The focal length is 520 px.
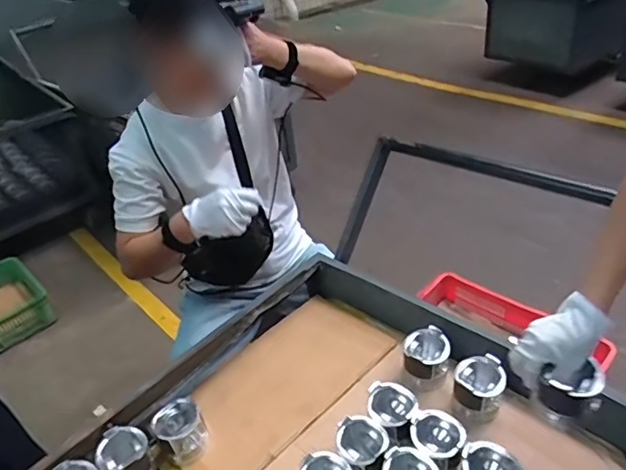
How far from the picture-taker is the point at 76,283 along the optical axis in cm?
221.3

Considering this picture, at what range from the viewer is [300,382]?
103.2cm

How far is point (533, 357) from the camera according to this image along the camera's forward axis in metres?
0.734

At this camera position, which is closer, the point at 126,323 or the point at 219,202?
the point at 219,202

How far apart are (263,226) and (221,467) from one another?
560mm

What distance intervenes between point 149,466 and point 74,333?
146.8 cm

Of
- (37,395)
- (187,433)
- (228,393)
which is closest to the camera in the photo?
(187,433)

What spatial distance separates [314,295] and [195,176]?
396mm

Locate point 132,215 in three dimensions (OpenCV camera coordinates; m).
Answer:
(-0.386, -0.041, 1.119)

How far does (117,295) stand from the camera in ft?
7.515

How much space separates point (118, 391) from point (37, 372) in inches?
12.51

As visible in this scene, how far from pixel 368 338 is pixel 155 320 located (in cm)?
140.1

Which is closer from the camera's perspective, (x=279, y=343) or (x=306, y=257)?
(x=279, y=343)

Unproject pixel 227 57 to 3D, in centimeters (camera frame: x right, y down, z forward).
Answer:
(-15.8, -32.7, 96.4)

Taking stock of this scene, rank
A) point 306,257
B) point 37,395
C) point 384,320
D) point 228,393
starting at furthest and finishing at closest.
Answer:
point 37,395 → point 306,257 → point 384,320 → point 228,393

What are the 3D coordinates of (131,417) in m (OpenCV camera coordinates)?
(-0.322, 0.324, 0.931)

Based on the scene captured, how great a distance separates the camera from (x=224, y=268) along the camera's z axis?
4.139ft

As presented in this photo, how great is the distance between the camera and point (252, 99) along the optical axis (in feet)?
4.004

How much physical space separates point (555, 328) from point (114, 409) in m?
0.738

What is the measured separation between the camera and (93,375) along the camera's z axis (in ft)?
7.052

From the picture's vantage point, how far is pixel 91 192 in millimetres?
2730

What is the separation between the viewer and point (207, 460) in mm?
930

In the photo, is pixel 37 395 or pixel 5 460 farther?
pixel 37 395
